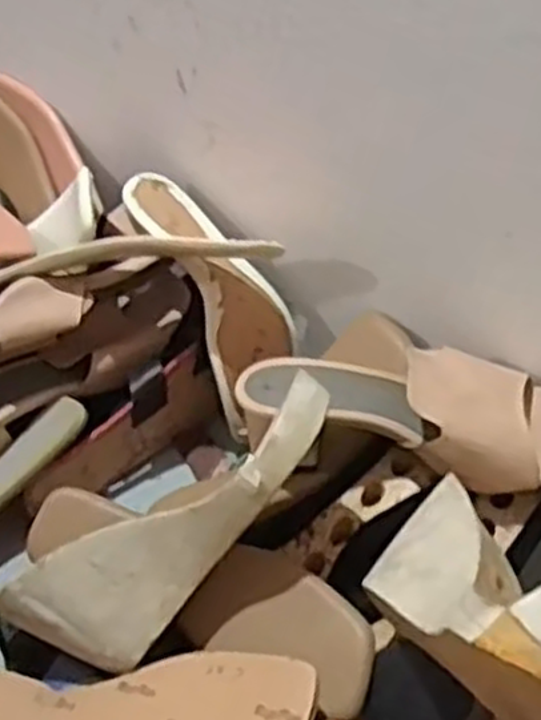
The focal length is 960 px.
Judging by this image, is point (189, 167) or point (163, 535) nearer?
point (163, 535)

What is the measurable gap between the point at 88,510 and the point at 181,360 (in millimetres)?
143

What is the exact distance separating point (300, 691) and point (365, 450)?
193mm

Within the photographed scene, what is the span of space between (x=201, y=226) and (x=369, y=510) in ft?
0.844

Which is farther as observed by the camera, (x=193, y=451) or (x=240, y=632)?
(x=193, y=451)

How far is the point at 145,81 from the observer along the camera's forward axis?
2.448 ft

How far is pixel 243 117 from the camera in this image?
2.319ft

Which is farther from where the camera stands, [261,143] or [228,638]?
[261,143]

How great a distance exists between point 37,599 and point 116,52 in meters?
0.436

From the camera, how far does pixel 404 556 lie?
0.565 m

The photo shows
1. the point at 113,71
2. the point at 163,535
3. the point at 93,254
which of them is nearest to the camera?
the point at 163,535

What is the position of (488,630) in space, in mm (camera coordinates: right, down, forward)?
(96, 119, 427)

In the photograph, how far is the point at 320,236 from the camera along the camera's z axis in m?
0.720

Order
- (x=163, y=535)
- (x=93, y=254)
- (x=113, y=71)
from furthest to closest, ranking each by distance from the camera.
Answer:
1. (x=113, y=71)
2. (x=93, y=254)
3. (x=163, y=535)

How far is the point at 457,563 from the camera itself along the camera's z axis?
0.517 m

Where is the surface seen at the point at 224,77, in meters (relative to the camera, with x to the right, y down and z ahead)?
(-0.034, -0.206, 0.698)

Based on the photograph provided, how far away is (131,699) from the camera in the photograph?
0.535 meters

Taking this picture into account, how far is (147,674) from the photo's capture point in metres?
0.548

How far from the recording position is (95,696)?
0.540m

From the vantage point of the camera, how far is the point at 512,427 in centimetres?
59.1

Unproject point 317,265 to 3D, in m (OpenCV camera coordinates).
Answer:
(0.036, -0.072, 0.734)

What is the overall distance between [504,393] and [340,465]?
0.407 ft

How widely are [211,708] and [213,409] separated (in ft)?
0.891
